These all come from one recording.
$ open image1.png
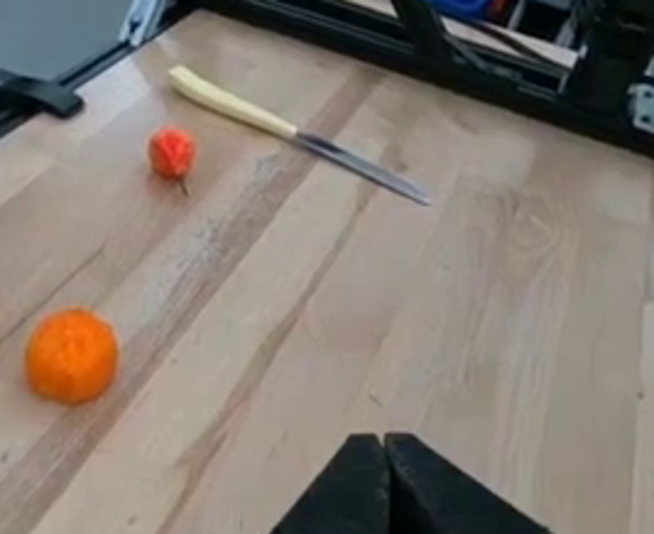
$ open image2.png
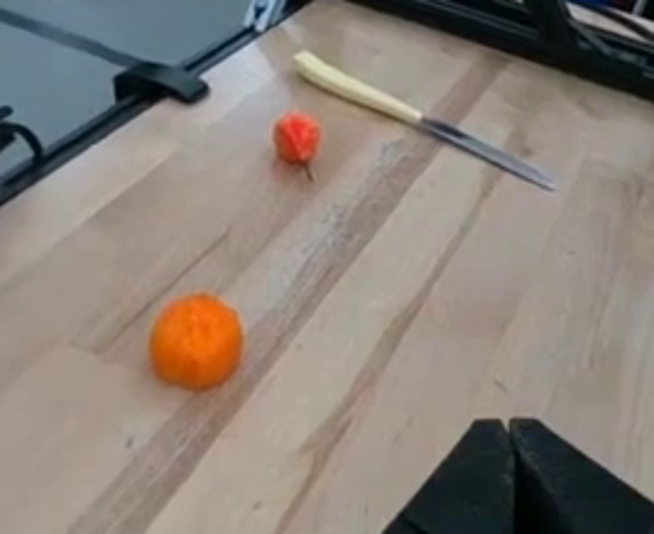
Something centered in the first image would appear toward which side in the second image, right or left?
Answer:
Right
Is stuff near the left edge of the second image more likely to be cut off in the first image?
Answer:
Yes
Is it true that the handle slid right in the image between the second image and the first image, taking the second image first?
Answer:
No
